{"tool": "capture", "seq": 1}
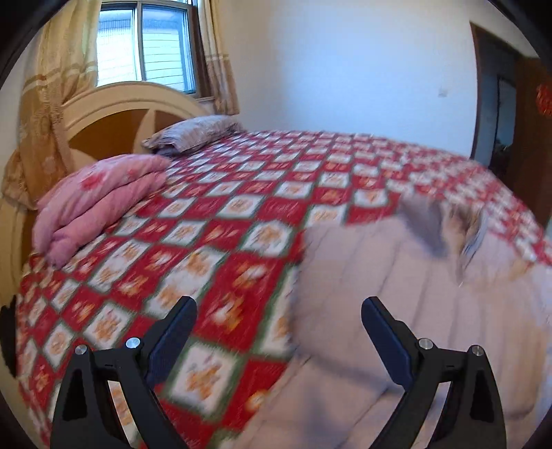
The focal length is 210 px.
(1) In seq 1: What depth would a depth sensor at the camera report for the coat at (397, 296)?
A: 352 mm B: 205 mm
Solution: B
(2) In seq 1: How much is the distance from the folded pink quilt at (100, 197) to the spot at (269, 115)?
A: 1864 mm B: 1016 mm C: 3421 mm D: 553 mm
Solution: A
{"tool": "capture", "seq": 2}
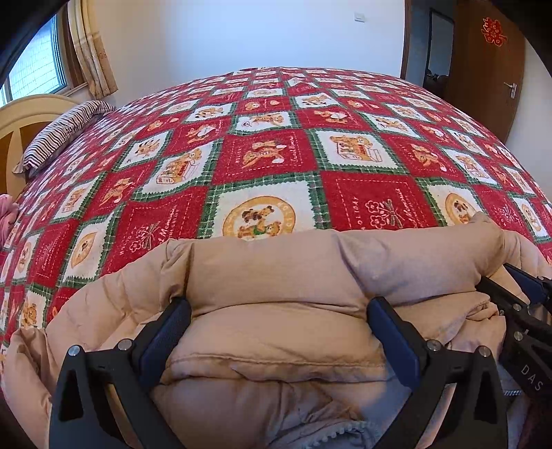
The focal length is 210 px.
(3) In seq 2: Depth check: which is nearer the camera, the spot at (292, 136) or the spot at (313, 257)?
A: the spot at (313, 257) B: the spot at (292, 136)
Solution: A
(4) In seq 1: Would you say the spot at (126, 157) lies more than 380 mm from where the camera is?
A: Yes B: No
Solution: A
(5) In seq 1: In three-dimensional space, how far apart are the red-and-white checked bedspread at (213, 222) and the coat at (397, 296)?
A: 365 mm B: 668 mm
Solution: A
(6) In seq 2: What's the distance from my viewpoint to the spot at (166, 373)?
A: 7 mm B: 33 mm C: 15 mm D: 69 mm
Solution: D
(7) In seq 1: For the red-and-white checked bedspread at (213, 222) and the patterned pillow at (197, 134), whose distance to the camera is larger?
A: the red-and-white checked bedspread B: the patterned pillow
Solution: B
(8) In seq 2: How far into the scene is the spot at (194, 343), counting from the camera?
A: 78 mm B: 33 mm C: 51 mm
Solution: A
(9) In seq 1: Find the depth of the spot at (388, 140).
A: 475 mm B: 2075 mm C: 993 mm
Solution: C
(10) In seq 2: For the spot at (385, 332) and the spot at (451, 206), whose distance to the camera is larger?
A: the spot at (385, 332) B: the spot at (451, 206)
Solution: B
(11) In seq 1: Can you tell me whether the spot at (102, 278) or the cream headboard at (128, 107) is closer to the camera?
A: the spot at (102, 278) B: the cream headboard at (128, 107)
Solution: A
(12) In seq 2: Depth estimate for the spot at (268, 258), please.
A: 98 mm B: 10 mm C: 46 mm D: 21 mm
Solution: A
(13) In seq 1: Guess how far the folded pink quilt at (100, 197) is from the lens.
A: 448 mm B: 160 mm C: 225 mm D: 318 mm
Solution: A
